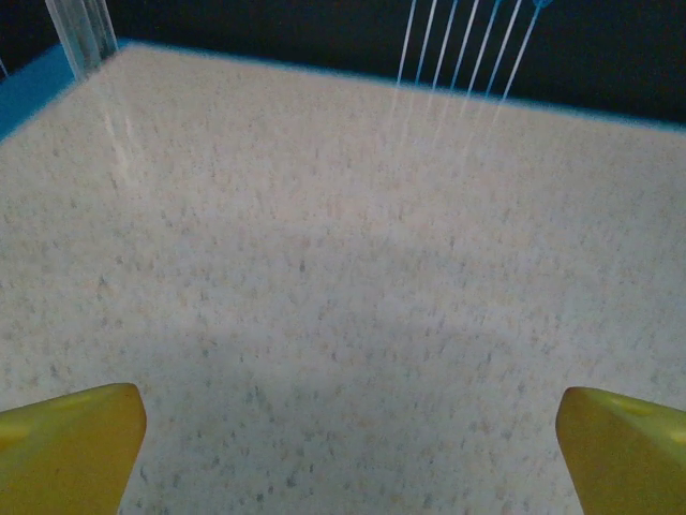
Looking at this photo, what's the depth of the surface at (616, 49)? (Unit: cm) Round it. approximately 38 cm
how far behind the surface at (20, 255), depth-wise, is the surface at (447, 149)? (Unit: cm) Round it. approximately 11 cm
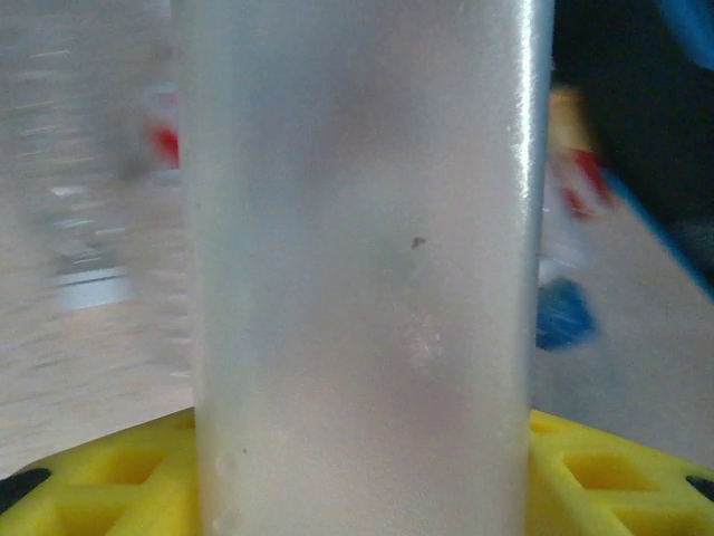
Looking at this photo, what's the depth of the surface at (606, 63)? (Unit: cm) Round it. approximately 50 cm
how far behind the surface at (87, 488), depth-wise, is the surface at (623, 341)? (Unit: cm) Round it. approximately 50 cm
